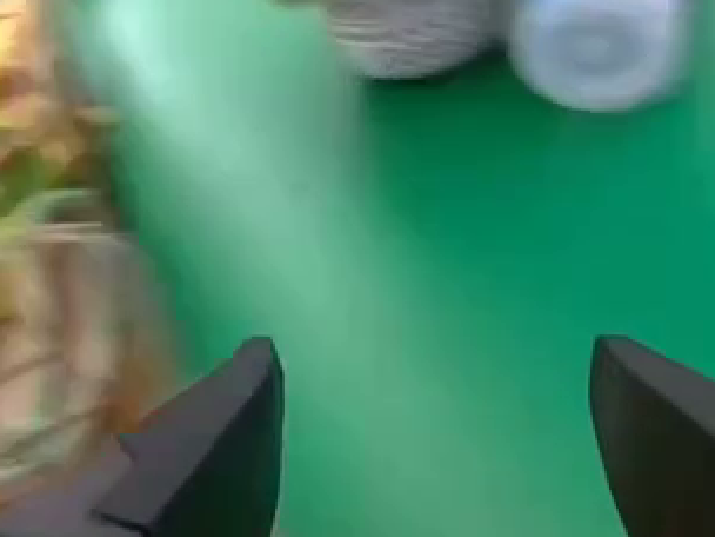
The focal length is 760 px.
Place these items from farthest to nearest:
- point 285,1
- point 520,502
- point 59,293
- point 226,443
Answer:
point 285,1 → point 59,293 → point 520,502 → point 226,443

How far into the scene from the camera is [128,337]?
0.831ft

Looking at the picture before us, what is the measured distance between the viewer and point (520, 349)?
237 millimetres

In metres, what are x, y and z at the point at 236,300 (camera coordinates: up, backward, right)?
(-0.012, -0.291, -0.046)

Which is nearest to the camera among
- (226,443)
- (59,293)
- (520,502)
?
(226,443)

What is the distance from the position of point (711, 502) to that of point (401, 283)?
198mm

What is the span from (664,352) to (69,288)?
0.622 feet

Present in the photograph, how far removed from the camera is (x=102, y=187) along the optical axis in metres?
0.38

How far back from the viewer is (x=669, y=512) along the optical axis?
84 mm

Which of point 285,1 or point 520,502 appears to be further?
point 285,1

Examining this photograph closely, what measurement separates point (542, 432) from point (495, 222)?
0.305 ft

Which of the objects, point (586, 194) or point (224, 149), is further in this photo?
point (224, 149)

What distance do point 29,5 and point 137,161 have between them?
99 millimetres

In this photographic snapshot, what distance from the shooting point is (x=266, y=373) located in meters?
0.09

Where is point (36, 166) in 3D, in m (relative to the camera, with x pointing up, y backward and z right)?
(0.042, -0.310, -0.131)

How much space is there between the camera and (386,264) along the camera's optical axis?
0.28m

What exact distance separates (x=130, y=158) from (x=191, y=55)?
0.11 meters

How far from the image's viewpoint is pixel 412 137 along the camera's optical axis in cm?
33.7

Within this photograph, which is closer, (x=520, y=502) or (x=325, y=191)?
(x=520, y=502)

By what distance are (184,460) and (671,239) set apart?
0.22m

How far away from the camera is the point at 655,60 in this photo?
0.28m

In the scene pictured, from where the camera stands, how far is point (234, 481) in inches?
3.13

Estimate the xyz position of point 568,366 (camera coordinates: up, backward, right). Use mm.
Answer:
(-29, -228, 63)
